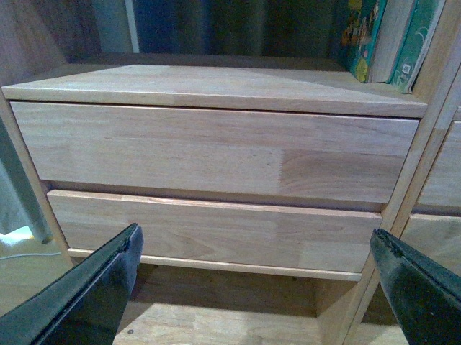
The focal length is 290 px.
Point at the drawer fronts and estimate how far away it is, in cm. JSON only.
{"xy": [209, 154], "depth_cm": 40.6}
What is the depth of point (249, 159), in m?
0.40
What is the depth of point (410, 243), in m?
0.46
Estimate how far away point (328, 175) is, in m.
0.41
